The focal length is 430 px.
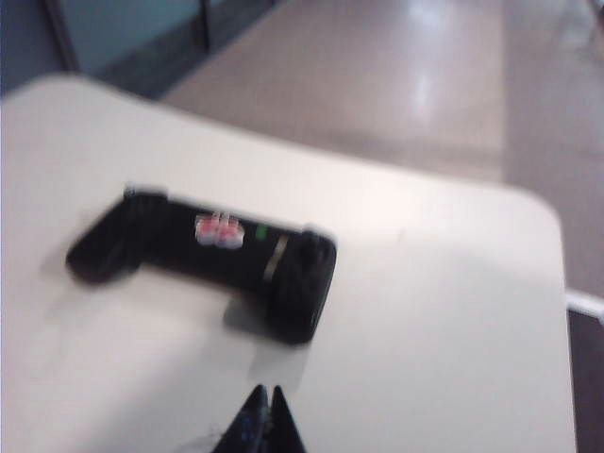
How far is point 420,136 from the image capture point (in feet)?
6.37

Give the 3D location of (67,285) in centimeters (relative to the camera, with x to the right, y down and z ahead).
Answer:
(-21.3, 5.4, 38.3)

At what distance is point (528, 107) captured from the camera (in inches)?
86.67

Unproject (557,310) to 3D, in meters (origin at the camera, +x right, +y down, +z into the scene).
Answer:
(0.228, 0.078, 0.395)

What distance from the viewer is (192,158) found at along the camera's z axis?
53.1 cm

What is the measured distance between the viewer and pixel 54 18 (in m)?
1.36

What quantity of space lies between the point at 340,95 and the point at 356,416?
202.8 centimetres

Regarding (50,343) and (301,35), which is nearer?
(50,343)

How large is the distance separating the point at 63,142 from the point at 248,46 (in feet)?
7.29

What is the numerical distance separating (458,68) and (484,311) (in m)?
2.43

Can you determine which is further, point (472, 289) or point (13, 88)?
point (13, 88)

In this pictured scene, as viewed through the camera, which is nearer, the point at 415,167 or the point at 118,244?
the point at 118,244

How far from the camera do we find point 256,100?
2.09 meters

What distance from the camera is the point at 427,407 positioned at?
32.4 centimetres

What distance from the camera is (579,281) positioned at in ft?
4.48

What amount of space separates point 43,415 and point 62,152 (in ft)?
1.09

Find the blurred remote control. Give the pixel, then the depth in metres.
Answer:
(208,254), 0.382 metres

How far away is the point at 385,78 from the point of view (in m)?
2.34
